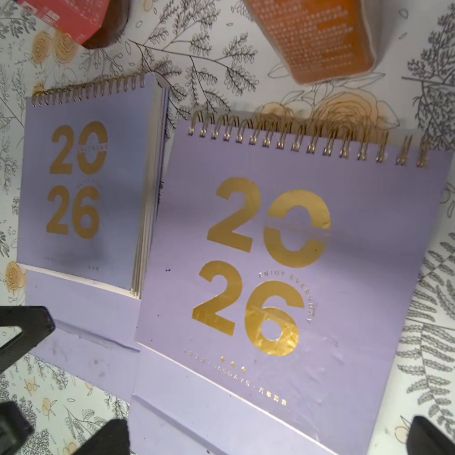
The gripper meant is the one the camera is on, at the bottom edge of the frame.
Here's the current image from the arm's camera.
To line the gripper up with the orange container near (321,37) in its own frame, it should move 2 centimeters to the right and 11 centimeters up.
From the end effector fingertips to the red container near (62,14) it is 27 centimeters.
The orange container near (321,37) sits 15 centimeters from the gripper's fingertips.
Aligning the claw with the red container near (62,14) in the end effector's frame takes 14 centimeters to the left and 14 centimeters up.
